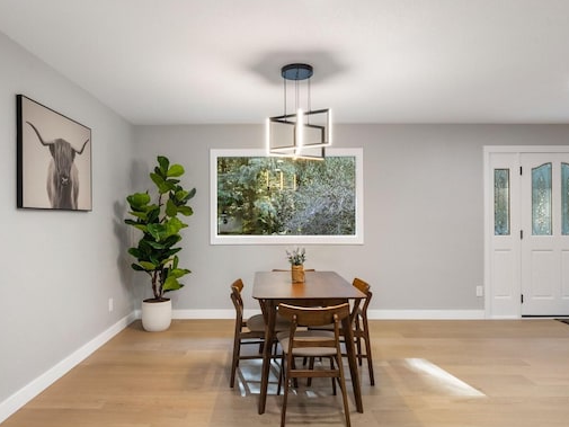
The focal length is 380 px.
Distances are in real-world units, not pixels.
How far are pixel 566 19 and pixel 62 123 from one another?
3.54m

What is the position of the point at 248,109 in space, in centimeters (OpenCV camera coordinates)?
(-40, -114, 418)

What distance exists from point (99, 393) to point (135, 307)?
83.2 inches

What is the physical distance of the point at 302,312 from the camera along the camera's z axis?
223cm

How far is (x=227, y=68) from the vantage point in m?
3.01

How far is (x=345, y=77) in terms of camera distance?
129 inches

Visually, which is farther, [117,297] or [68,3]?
[117,297]

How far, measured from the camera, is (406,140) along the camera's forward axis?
16.3 feet

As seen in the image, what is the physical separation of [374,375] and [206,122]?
3.38 meters

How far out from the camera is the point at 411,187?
4.95 meters

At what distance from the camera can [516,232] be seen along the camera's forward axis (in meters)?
5.03

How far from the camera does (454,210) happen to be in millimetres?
4981

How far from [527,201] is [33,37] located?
5.50 m

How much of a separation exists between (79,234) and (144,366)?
1.29 metres

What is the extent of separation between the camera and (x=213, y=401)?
102 inches

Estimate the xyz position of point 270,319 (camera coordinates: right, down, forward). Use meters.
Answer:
(-0.09, 0.70, 2.49)

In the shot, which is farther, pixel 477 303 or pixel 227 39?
pixel 477 303

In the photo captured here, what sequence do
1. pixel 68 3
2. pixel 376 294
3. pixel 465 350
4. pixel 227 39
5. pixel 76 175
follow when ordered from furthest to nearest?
pixel 376 294 → pixel 465 350 → pixel 76 175 → pixel 227 39 → pixel 68 3

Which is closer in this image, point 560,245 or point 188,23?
point 188,23

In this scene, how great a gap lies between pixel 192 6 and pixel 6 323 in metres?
2.26

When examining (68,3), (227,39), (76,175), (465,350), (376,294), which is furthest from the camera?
(376,294)

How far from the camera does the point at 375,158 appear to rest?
16.2 ft

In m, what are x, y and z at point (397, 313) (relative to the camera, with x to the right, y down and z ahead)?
(1.41, 1.27, 4.88)
